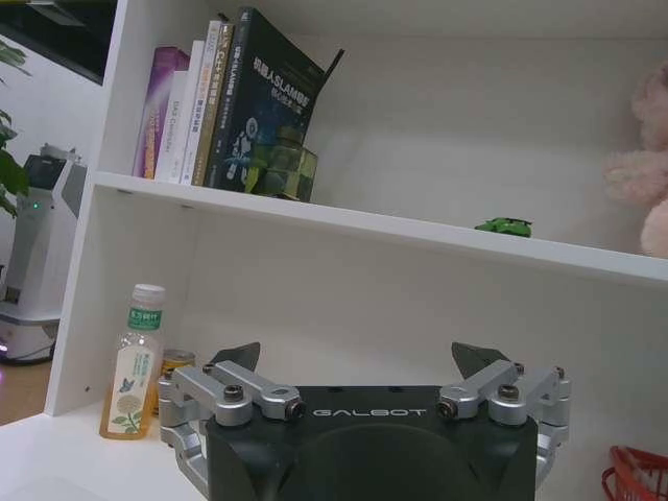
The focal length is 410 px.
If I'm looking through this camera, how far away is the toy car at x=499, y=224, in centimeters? 43.2
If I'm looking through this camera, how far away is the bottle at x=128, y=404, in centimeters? 53.5
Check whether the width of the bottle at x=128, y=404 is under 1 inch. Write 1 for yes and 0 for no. 0
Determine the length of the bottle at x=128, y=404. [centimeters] 20.5
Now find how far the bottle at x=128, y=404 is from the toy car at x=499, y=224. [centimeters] 50.8
